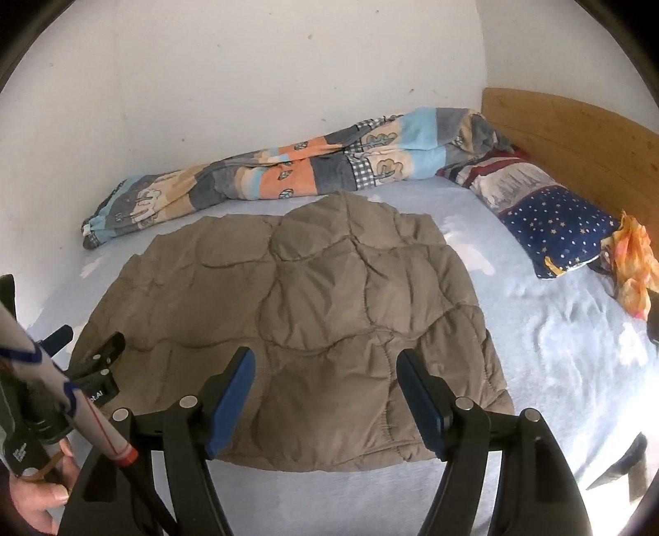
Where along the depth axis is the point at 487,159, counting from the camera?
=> Approximately 26.2in.
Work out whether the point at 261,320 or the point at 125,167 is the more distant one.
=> The point at 125,167.
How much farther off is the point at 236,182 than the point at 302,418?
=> Approximately 22.3in.
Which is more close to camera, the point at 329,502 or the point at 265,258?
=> The point at 329,502.
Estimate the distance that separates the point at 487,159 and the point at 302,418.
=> Approximately 36.2in.
